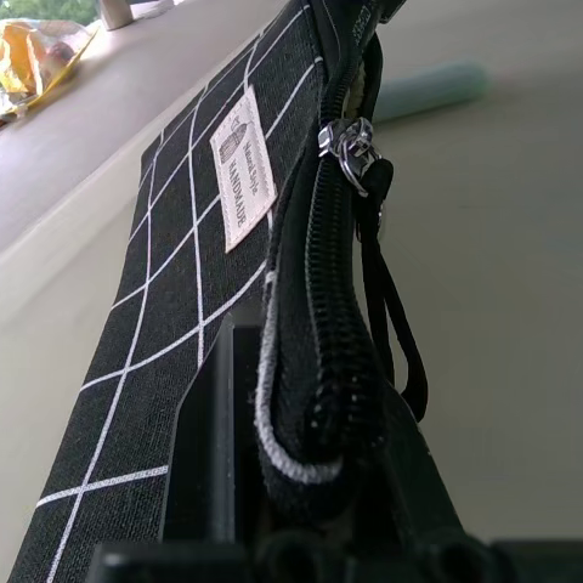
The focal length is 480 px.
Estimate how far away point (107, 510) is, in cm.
11.7
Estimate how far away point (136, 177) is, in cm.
25.7
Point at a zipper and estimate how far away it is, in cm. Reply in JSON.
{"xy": [327, 286], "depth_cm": 6.9}
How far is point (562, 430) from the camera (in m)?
0.102
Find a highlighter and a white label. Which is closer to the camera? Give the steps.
Highlighter: pixel (429, 92), depth ≈ 23.0 cm
White label: pixel (245, 171), depth ≈ 15.1 cm
Compare the depths: 15.1 < 23.0
Closer: white label
